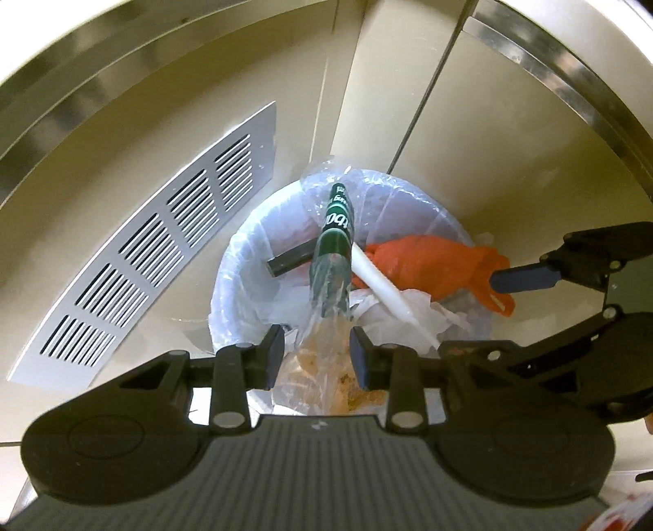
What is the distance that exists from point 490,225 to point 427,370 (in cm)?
26.6

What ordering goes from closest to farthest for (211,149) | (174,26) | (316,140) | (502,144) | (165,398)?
(165,398) → (174,26) → (211,149) → (502,144) → (316,140)

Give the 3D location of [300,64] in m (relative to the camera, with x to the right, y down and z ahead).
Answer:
(-0.012, -0.135, 0.181)

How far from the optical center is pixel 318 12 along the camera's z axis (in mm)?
151

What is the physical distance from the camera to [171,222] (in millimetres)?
178

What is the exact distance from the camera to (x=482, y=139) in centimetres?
22.5

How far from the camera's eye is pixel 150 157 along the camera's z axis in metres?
0.130

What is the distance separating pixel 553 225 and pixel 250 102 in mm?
287

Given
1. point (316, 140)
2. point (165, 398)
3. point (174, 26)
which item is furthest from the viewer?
point (316, 140)

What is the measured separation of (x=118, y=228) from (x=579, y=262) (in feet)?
0.829

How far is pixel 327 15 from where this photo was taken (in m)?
0.161

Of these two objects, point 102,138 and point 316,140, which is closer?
point 102,138

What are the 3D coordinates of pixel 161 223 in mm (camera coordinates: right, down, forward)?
(-96, -22, 169)

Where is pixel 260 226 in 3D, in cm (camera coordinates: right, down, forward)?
(-5.3, -3.0, 27.7)

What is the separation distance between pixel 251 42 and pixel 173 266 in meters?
0.163

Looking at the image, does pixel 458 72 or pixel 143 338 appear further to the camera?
pixel 143 338

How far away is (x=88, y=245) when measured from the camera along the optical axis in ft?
0.403

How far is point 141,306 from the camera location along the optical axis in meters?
0.198

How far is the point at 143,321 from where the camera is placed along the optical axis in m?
0.211

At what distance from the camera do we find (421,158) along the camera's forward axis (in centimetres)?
28.8

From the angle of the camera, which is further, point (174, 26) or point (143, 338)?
point (143, 338)

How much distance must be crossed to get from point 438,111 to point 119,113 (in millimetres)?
243

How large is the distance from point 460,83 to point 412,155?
0.341 feet
